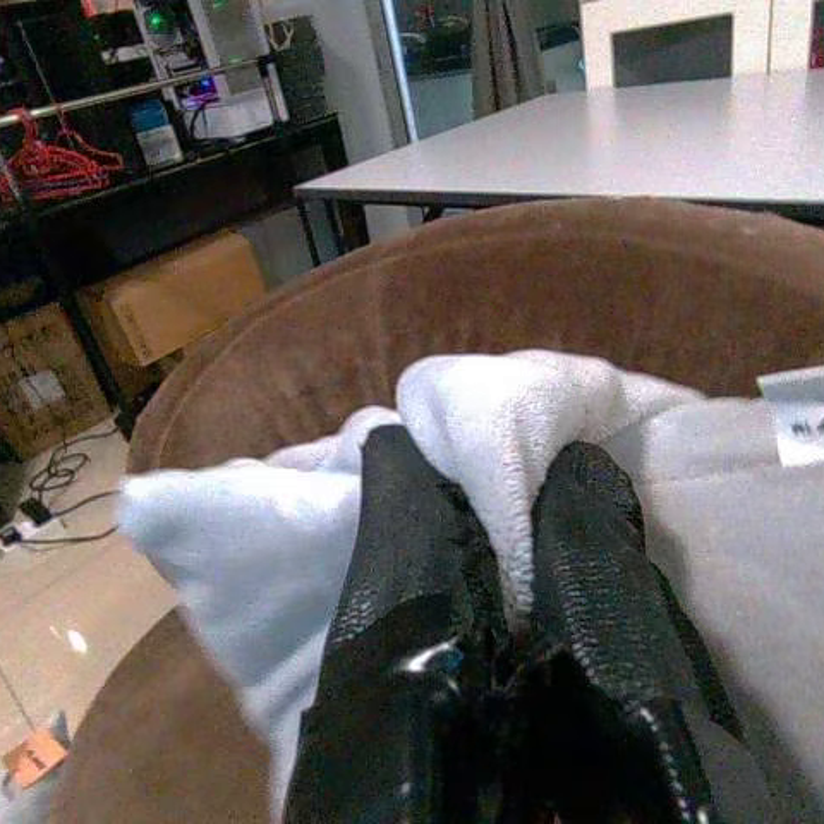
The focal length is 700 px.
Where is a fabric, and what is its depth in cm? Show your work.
Pixel: (508, 78)
Endpoints: (472, 58), (539, 58)
Span in pixels = 539 - 472 = 67 px
Actual span ≈ 16.3 cm
Distance = focal length · actual span / span in pixels = 700 · 16.3 / 67 = 170.3 cm
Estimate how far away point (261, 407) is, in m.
0.720
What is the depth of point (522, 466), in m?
0.072
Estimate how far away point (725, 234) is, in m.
0.551
